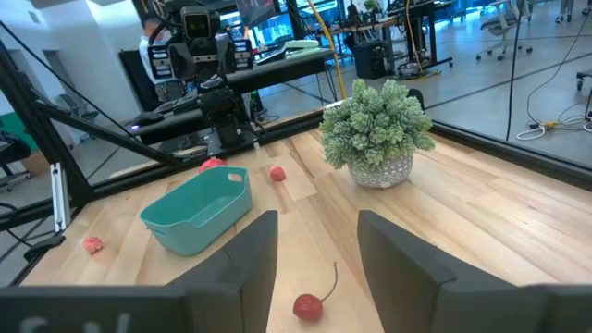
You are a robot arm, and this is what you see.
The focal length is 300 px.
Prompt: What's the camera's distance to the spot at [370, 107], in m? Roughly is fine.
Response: 0.37

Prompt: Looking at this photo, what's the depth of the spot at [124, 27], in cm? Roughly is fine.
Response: 412

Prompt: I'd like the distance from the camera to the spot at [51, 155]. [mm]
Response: 633

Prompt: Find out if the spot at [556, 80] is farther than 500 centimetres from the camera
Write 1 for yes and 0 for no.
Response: 0

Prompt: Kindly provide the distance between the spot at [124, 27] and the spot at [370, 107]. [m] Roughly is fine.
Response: 4.86

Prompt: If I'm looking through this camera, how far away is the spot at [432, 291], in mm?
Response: 60

